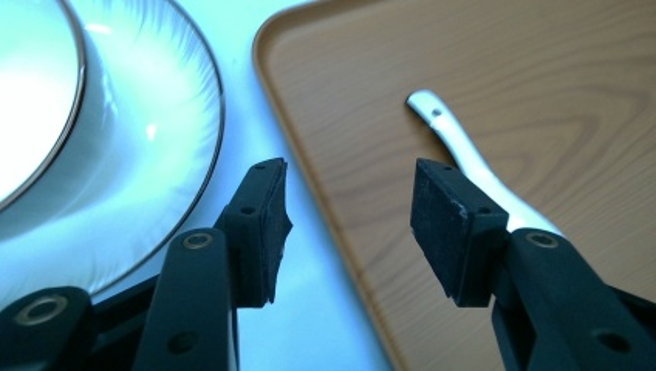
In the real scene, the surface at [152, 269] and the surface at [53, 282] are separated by 41 mm, point to point.
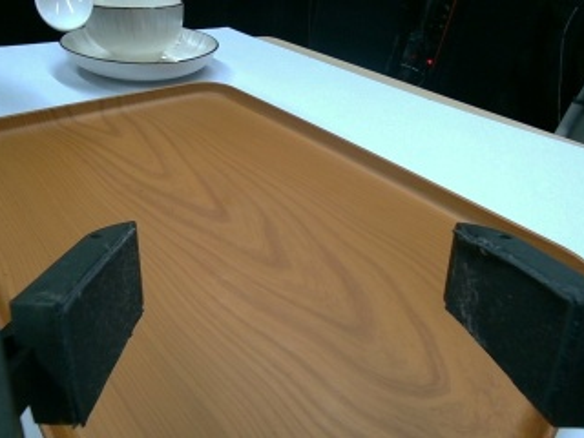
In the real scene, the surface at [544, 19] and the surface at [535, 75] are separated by 182 mm, point to point.
